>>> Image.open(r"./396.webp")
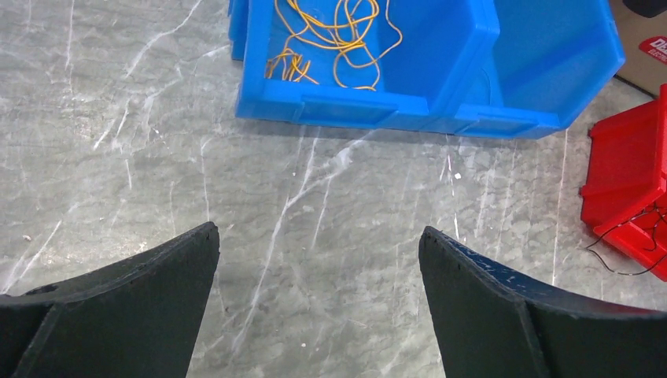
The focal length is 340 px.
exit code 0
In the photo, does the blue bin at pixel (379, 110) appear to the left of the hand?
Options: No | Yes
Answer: No
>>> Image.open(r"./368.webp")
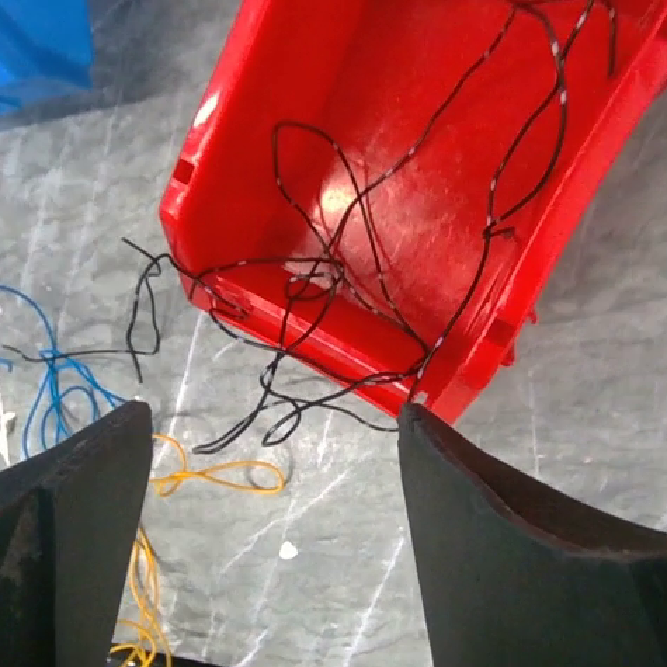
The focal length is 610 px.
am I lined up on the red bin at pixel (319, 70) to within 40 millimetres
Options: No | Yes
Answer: Yes
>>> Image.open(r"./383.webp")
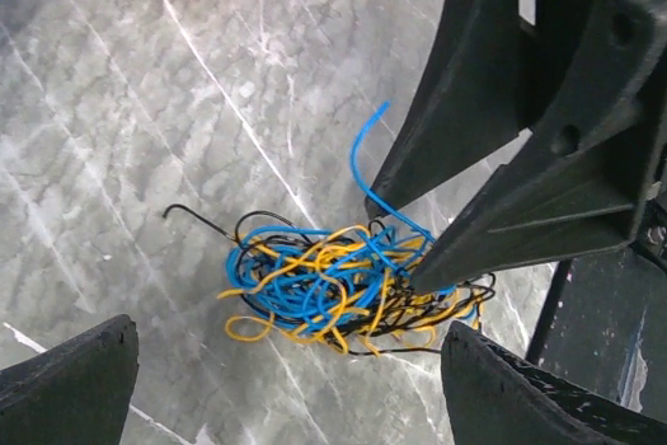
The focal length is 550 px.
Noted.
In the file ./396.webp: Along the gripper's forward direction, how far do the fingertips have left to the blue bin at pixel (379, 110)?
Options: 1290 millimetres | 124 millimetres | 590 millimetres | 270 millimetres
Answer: 124 millimetres
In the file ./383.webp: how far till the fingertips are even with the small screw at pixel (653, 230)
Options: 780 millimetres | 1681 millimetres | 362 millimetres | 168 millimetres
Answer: 168 millimetres
